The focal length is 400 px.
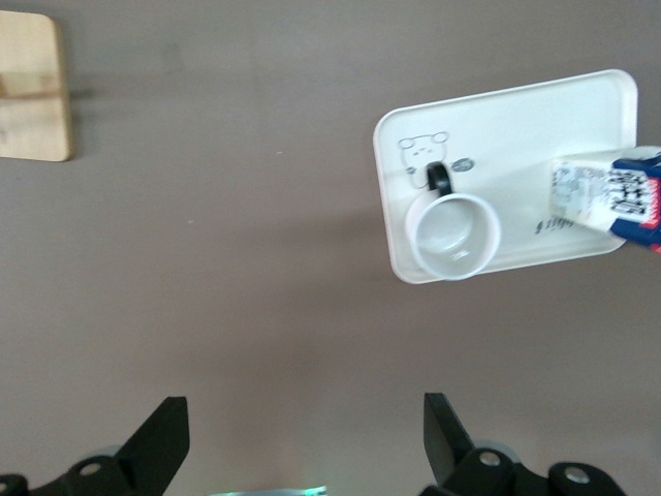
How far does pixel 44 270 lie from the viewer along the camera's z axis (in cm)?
53.0

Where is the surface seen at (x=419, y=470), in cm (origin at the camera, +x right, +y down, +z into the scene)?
(13.3, 33.6, 61.3)

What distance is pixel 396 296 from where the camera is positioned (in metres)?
0.536

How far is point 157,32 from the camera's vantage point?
45.0cm

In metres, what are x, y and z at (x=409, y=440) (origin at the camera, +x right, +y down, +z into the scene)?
(0.114, 0.283, 0.599)

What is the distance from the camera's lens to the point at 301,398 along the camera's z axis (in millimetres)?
580

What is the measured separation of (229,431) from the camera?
0.598 meters

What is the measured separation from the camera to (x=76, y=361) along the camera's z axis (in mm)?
568

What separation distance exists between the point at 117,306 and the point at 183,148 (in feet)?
0.779

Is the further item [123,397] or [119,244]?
[123,397]

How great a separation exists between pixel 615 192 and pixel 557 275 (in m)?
0.161

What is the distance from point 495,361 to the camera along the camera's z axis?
1.841 ft

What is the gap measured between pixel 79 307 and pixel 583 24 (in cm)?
71.7

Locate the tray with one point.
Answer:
(517,135)

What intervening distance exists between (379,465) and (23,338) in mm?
551

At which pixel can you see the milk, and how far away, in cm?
(615, 196), 39.5 cm

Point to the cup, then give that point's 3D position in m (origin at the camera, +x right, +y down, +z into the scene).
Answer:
[453,237], at (0.154, -0.020, 0.513)

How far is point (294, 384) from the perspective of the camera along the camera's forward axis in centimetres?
57.4

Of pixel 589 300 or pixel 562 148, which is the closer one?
pixel 562 148

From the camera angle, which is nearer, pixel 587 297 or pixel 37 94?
pixel 37 94
